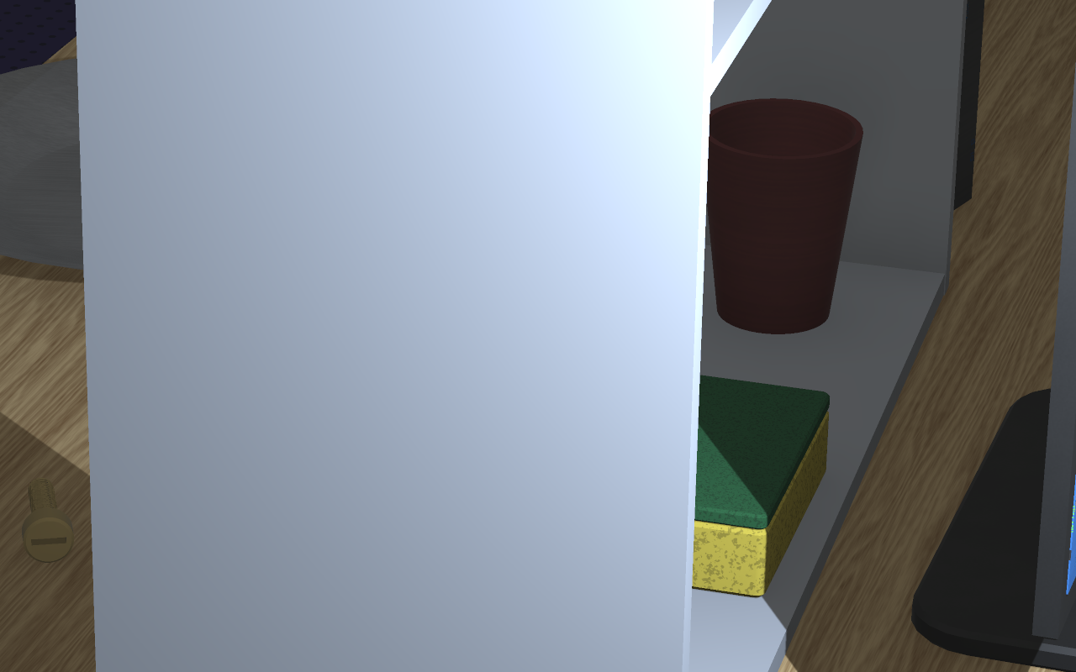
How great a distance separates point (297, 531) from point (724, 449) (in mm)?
271

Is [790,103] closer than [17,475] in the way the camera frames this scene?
No

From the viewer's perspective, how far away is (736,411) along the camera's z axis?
157.3 cm

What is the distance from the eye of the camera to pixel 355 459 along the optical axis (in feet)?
4.260

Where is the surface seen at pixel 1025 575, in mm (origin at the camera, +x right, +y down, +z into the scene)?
(180, 89, 1529)

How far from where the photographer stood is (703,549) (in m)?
1.505

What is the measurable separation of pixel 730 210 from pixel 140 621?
0.436 meters

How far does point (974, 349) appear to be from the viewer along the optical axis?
173.4 centimetres

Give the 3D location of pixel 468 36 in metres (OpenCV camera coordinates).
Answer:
(-0.021, -0.089, 1.230)

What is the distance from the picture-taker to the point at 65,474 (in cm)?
161.4

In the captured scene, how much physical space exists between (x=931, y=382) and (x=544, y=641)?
1.427 ft

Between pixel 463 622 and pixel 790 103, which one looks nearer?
pixel 463 622

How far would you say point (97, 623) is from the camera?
53.08 inches

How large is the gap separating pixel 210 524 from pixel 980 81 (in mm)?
789

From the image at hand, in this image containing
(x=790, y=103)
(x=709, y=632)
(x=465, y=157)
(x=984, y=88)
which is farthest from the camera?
(x=984, y=88)

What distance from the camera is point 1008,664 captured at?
4.883 ft

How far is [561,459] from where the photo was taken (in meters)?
1.279
